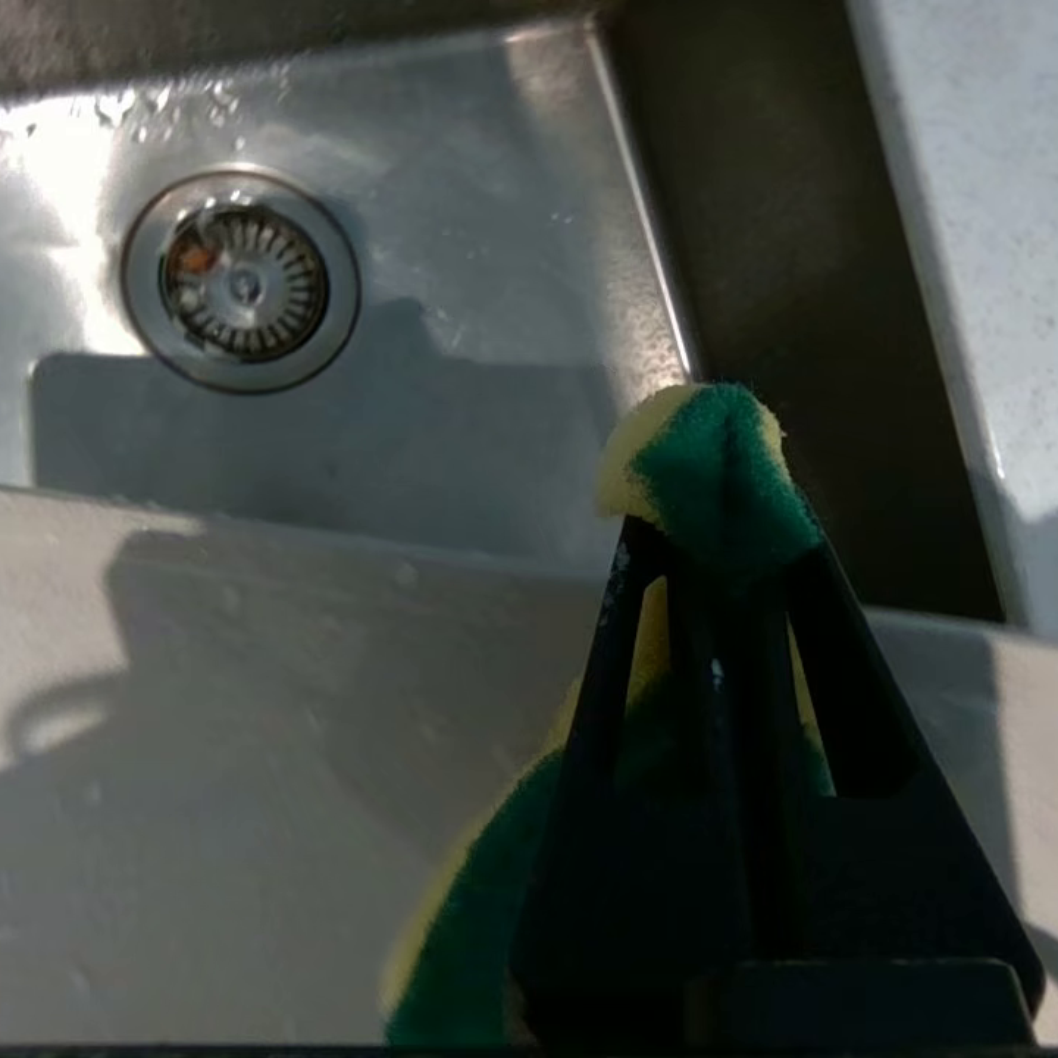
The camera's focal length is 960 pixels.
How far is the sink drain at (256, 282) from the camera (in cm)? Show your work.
Actual size ≈ 12.3 cm
Endpoints: (124, 282), (357, 282)
Apparent size = 357 − 124 = 233 px
Depth = focal length × actual size ÷ apparent size = 960 × 12.3 ÷ 233 = 50.7 cm
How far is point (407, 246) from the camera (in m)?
0.558
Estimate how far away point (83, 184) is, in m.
0.510
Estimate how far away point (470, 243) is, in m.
0.566
